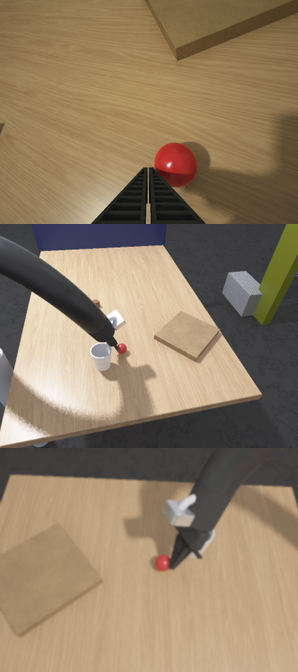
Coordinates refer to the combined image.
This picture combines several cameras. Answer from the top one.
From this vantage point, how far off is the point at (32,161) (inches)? 7.5 inches
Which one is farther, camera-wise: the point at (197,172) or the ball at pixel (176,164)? The point at (197,172)
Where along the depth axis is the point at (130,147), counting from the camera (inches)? 6.5 inches
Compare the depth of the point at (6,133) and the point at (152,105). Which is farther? The point at (6,133)
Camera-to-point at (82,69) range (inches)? 9.6 inches
